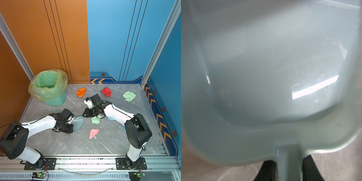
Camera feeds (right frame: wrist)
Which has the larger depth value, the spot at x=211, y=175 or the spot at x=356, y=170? The spot at x=356, y=170
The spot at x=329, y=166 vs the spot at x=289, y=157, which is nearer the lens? The spot at x=289, y=157
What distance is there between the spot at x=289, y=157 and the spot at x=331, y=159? 7.7 cm
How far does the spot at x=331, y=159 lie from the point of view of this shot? 11.3 cm
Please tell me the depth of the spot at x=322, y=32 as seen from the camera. 7.9 cm
